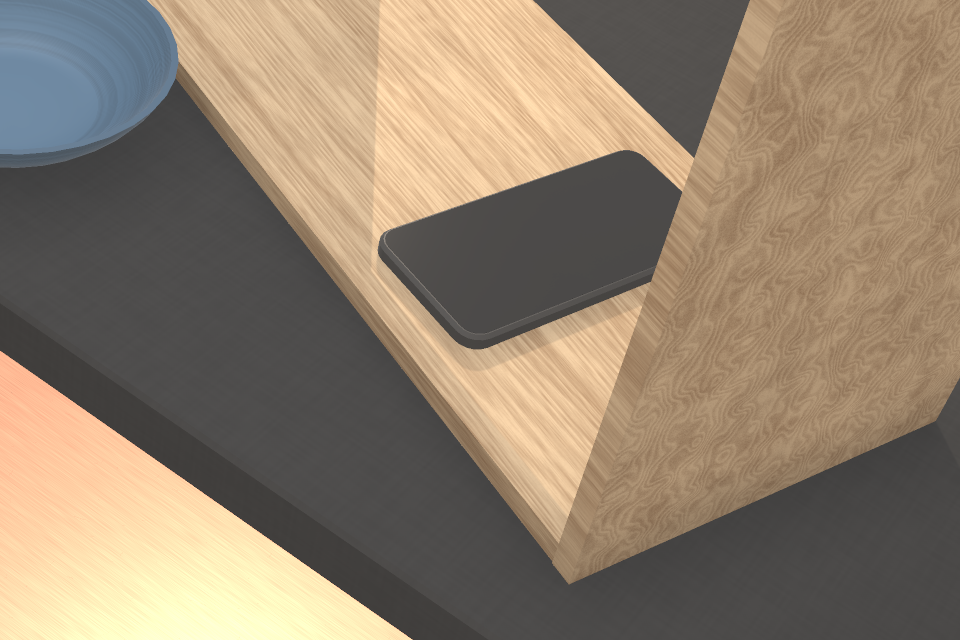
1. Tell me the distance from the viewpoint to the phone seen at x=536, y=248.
It's 0.68 metres away.
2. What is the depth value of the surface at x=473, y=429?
It's 0.62 metres away.
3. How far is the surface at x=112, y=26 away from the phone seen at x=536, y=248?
0.22 metres or so.
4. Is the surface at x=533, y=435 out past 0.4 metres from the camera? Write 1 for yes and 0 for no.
1
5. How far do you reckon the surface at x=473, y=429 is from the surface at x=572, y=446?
Estimated: 0.04 metres.
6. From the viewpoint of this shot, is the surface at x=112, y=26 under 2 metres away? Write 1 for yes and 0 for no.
1
